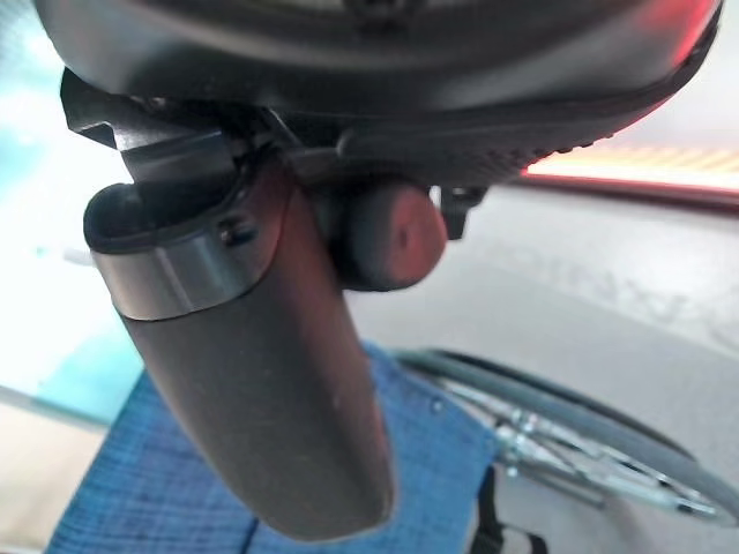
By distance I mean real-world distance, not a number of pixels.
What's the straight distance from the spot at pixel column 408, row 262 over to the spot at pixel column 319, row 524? 6.1 centimeters
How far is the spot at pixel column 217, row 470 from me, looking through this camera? 6.9 centimeters
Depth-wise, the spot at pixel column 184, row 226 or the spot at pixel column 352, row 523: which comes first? the spot at pixel column 184, row 226
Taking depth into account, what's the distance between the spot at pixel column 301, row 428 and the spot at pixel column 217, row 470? 2.0 centimeters
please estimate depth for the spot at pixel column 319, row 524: 7.7 centimeters
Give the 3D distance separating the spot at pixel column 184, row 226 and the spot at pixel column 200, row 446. 4.3 centimeters
